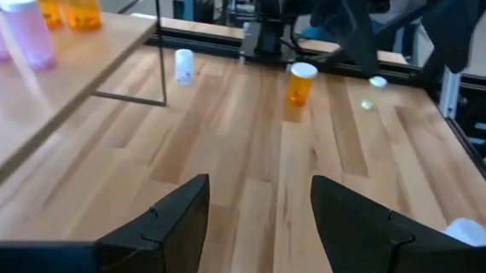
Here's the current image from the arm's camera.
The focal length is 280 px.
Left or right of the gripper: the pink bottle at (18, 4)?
left
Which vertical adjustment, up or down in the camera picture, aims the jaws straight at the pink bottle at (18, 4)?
up
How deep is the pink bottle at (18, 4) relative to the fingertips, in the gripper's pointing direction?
15.3 centimetres
